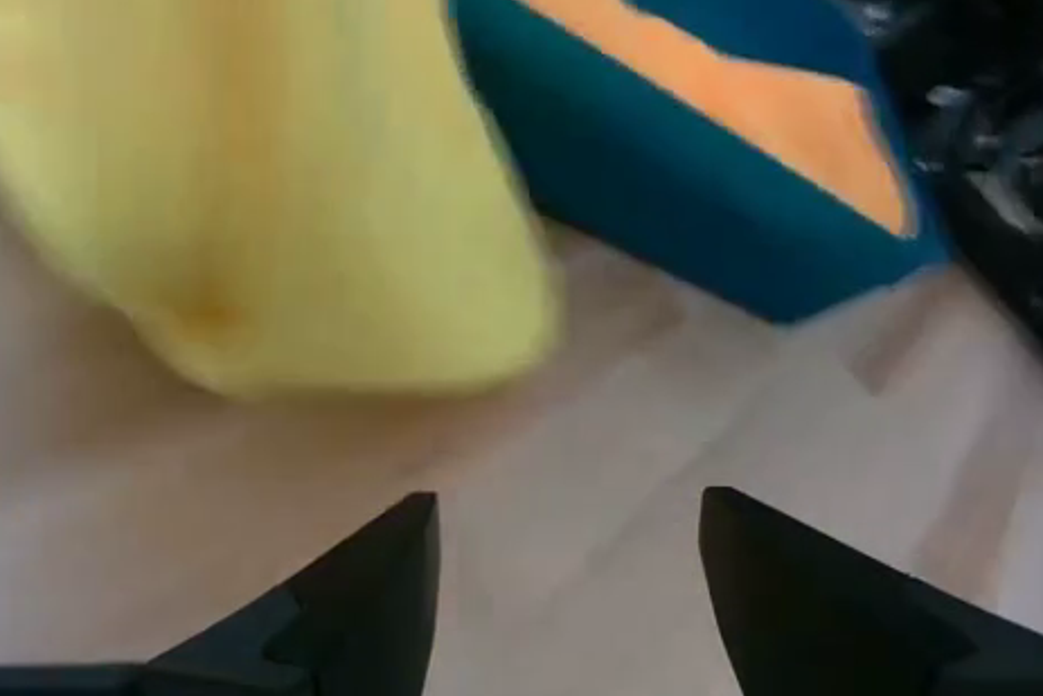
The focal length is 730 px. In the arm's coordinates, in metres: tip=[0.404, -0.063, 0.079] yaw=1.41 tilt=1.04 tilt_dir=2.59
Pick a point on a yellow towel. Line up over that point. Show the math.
Yellow towel: pixel (181, 86)
Going straight down, the gripper lands at: (348, 643)
Error right in the image ≈ -0.069 m
Error up in the image ≈ 0.063 m
Image right, in the arm's axes = (cos(yaw), sin(yaw)) = (cos(1.41), sin(1.41)) = (0.160, 0.987)
Image up, in the arm's axes = (-sin(yaw), cos(yaw)) = (-0.987, 0.160)
Move = error right * image right + error up * image up = -0.069 * (0.160, 0.987) + 0.063 * (-0.987, 0.160) = (-0.073, -0.058) m
Goal = tip + move = (0.404, -0.063) + (-0.073, -0.058) = (0.331, -0.121) m
Length of the move = sqrt((-0.073)^2 + (-0.058)^2) = 0.093 m
Lined up to begin with (within 0.02 m)? 0.093 >= 0.02, so no
